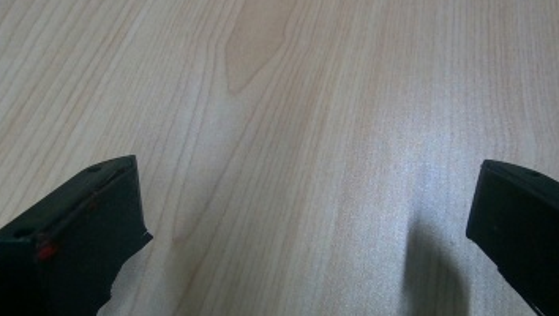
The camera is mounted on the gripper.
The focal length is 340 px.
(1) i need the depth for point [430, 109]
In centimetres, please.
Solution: 12.9 centimetres
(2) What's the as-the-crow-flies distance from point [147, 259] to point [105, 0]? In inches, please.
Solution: 4.9 inches
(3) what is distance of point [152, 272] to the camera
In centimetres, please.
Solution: 10.5 centimetres
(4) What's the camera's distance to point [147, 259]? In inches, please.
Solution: 4.2 inches
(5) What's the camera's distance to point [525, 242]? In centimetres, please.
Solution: 7.4 centimetres
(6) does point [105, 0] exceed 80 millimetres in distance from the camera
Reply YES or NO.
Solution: YES
